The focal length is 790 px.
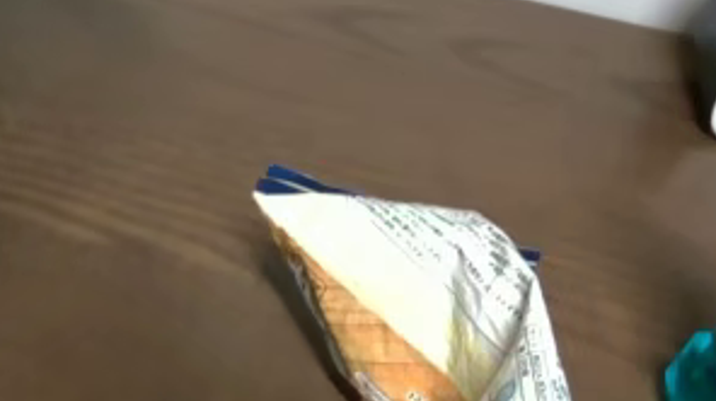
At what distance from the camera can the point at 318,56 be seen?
476 mm

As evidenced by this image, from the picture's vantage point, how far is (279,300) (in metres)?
0.314

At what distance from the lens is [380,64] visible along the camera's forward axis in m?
0.484

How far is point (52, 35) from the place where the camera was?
431 mm

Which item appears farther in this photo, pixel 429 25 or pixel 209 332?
pixel 429 25

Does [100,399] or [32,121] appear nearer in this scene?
[100,399]

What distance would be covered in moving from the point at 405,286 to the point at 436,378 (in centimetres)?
3.0

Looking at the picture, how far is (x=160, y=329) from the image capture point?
28.8 centimetres

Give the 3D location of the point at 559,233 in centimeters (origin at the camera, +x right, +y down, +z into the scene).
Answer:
(9.6, 1.6, 39.4)

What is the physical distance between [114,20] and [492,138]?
0.228 m

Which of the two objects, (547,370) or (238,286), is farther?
(238,286)

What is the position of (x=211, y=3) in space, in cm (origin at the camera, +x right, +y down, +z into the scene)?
(-9.4, -12.5, 50.0)

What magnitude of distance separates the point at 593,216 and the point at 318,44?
0.626 ft

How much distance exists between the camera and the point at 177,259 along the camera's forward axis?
318 mm

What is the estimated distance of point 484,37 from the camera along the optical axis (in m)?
0.542

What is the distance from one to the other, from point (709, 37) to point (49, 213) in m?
0.433

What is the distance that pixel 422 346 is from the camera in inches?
9.46

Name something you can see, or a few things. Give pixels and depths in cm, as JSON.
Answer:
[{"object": "snack bag", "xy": [446, 344], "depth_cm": 23.8}]
